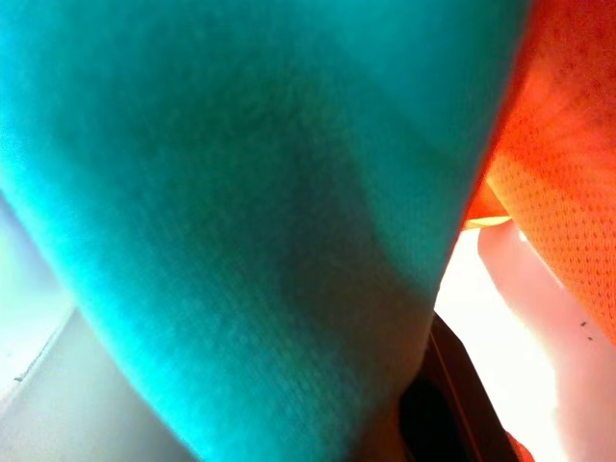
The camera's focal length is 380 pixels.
### Is it the case that the surface at 87,49 lies farther from the camera than the surface at 489,307? Yes or no?
no

### Is it the case that the surface at 95,55 lies farther from the camera than the surface at 547,388? Yes or no?
no

### Distance of the surface at 500,309 from the lens?
about 0.278 m

### What distance is the surface at 550,328 from the camera at?
about 0.245 m

